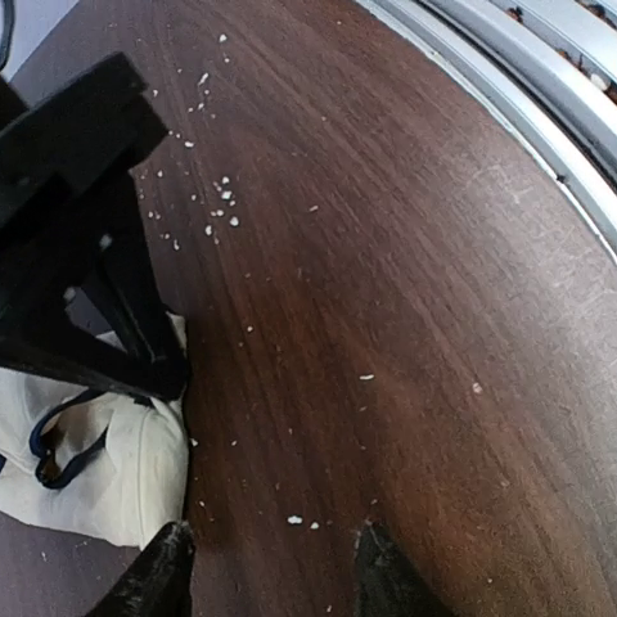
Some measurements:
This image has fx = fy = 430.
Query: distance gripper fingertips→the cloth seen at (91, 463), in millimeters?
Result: 117 millimeters.
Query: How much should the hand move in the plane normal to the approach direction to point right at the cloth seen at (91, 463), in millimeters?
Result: Left by 81 millimeters, then down by 45 millimeters.
